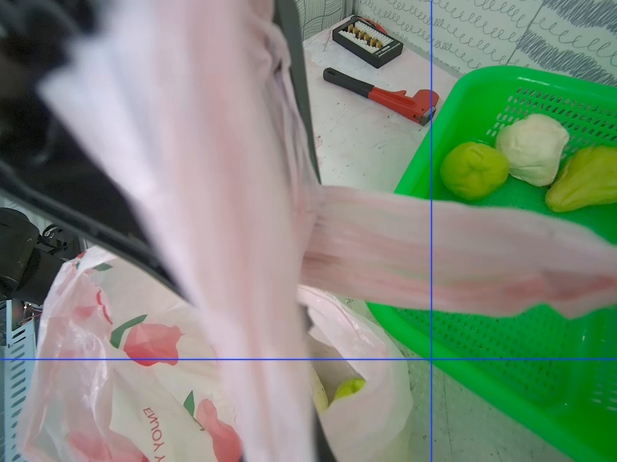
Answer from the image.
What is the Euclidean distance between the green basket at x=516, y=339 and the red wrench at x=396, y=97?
37.2 centimetres.
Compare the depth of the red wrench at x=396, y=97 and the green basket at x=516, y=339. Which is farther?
The red wrench.
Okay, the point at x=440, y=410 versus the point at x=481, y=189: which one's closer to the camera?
The point at x=440, y=410.
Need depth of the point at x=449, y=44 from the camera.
52.3 centimetres.
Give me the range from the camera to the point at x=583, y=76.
40.3 centimetres.
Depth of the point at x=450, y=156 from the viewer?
35.5 centimetres.
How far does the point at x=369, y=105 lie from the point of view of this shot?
48.7 centimetres.
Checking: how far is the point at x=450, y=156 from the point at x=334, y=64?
32.8 centimetres.
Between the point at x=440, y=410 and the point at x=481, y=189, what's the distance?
24.5 centimetres.
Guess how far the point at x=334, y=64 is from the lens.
54.4 centimetres.
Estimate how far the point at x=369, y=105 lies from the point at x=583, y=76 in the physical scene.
28.5 centimetres.
